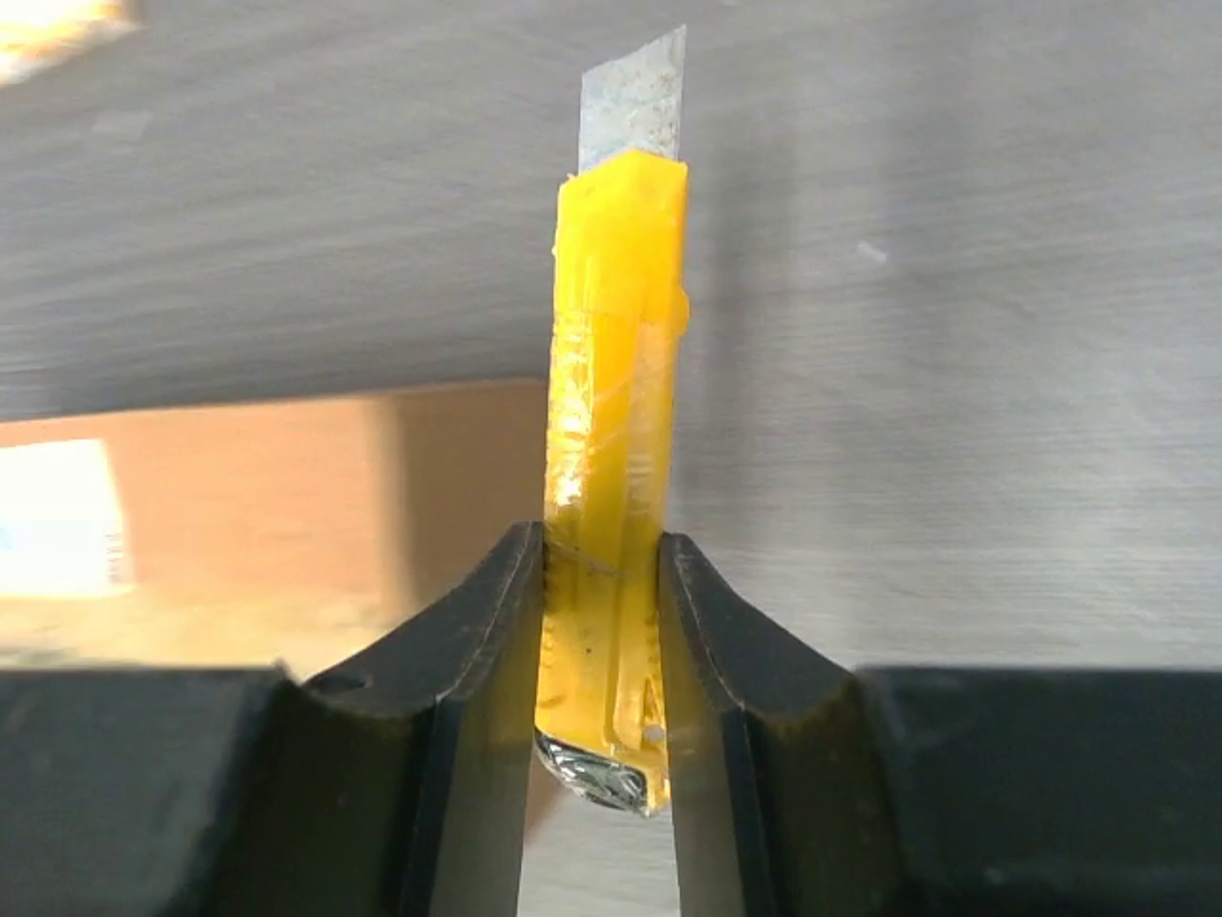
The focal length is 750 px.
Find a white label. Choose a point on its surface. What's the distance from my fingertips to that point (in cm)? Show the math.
Where the fingertips would meet: pixel (599, 548), depth ≈ 14.9 cm
White label: pixel (62, 516), depth ≈ 21.9 cm
Forward = object depth − fingertip depth = 21.9 − 14.9 = 7.0 cm
Right of the fingertips ≈ -16.1 cm
Down from the fingertips ≈ 0.0 cm
Distance = √(forward² + right² + down²) = √(7.0² + (-16.1)² + 0.0²) = 17.6 cm
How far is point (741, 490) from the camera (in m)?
0.242
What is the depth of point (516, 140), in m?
0.255
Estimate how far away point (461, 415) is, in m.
0.192
